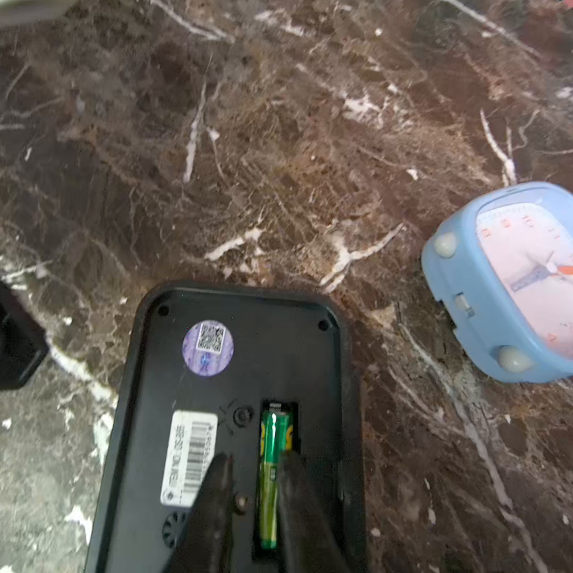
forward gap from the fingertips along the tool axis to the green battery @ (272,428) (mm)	43
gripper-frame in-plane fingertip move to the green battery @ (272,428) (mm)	8 right, 37 down
